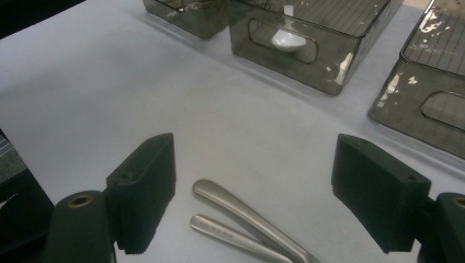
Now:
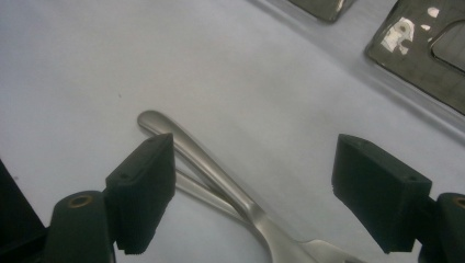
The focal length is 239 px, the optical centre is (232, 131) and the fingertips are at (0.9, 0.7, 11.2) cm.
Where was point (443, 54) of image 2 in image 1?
[431, 113]
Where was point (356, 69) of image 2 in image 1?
[365, 129]
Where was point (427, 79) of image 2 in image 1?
[424, 133]
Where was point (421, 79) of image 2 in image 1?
[420, 133]
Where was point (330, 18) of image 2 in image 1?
[334, 91]
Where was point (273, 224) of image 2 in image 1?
out of view
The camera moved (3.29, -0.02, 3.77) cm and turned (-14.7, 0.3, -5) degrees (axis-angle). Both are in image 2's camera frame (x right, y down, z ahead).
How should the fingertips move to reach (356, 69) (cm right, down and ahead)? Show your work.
Match in image 1: (365, 129)
Lens distortion: small
Without the rotation = (365, 129) rotated by (14.7, -0.3, 5) degrees = (370, 78)
Shift in x = 370 - 356 = 14 px
Pixels from centre = 370 - 232 = 138 px
Depth = (focal length · move right - pixels from centre · move ahead) / shift = (239 · 3.29 - 138 · 3.77) / 14 = (786.31 - 520.26) / 14 = 266.05 / 14 = 19.0 cm
Right of the camera ≈ 10.0 cm
Down from the camera ≈ -5.0 cm
From the fingertips = (right, down, depth) - fingertips = (10.0, -5.0, 19.0) - (0.9, 0.7, 11.2) = (9.1, -5.7, 7.8) cm
Between the fingers? no
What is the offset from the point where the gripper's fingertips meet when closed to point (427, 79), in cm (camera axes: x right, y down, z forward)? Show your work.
Match in image 1: (424, 133)
Lens distortion: small
Without the rotation = (424, 133) rotated by (14.7, -0.3, 5) degrees = (428, 88)
Shift in y = 88 - 79 = 9 px, too small to triangulate
Estimated depth ≈ 17.4 cm
Right of the camera ≈ 14.3 cm
Down from the camera ≈ -3.9 cm
From the fingertips = (right, down, depth) - fingertips = (14.3, -3.9, 17.4) - (0.9, 0.7, 11.2) = (13.4, -4.6, 6.2) cm
Between the fingers? no
